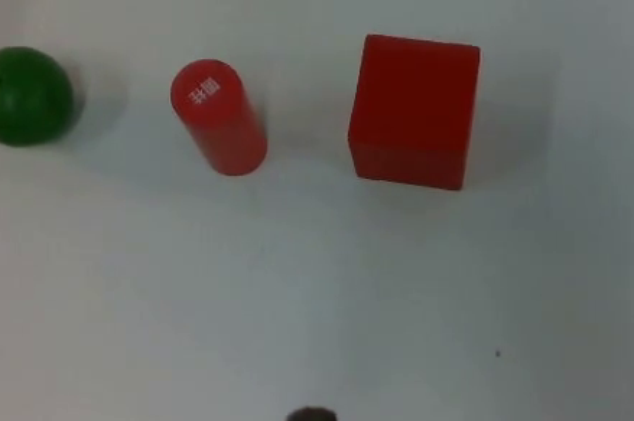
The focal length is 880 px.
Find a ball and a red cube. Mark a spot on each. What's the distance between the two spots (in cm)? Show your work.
Ball: pixel (19, 97), depth ≈ 37.9 cm
Red cube: pixel (416, 111), depth ≈ 35.0 cm
Difference in the image plane ≈ 16.9 cm
Depth difference = 37.9 - 35.0 = 2.9 cm
Straight-line distance = √(difference in the image plane² + depth difference²) = √(16.9² + 2.9²) = 17.1 cm
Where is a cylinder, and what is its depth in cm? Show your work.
Pixel: (217, 117)
Edge pixels: (190, 133), (251, 102)
Size in pixels = √((251 - 190)² + (133 - 102)²) = 68 px
Real size ≈ 2.7 cm
Depth = focal length · real size / size in pixels = 880 · 2.7 / 68 = 34.9 cm
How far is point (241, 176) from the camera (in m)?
0.401
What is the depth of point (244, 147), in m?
0.376
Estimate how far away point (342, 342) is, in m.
0.375
